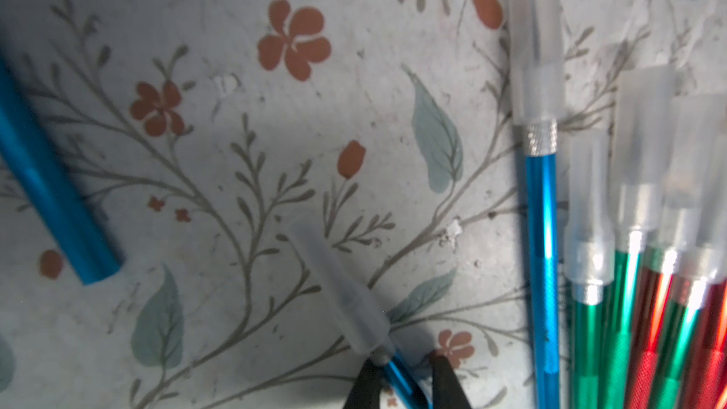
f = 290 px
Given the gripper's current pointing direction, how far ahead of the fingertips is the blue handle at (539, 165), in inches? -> About 0.4 in along the axis.
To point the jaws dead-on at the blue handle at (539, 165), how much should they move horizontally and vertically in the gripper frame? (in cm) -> Move the gripper 3.5 cm right and 6.2 cm up.
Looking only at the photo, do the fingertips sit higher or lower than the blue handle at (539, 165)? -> The fingertips are lower in the photo.
